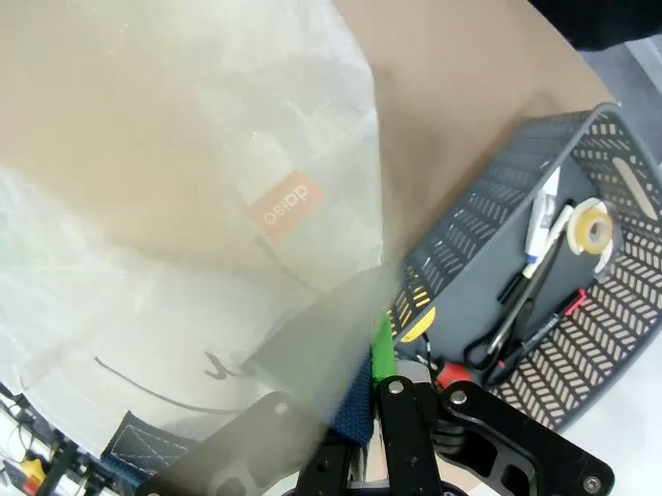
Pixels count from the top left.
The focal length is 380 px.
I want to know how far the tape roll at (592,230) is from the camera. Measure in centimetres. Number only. 35.1
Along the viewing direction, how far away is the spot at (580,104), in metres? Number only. 0.313
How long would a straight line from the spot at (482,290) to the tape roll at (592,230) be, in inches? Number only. 5.9
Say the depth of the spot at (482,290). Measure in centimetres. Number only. 36.6
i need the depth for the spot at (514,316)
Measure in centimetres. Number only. 36.8
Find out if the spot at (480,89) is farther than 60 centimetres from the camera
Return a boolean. False
